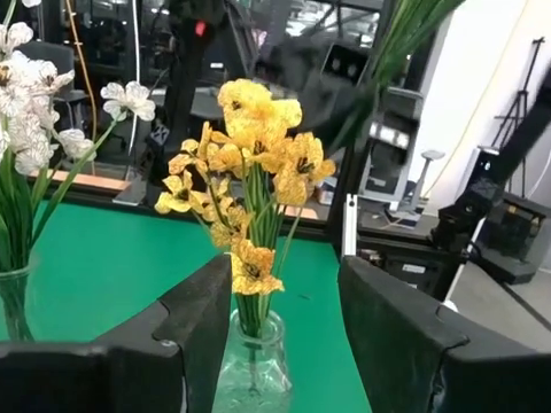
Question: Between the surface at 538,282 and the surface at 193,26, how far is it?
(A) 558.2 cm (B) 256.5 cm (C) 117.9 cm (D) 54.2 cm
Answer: B

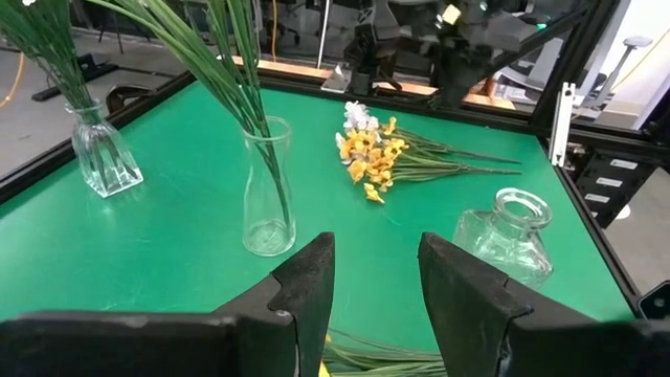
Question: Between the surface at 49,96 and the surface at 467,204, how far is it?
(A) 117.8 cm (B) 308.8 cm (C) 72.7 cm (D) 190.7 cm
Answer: B

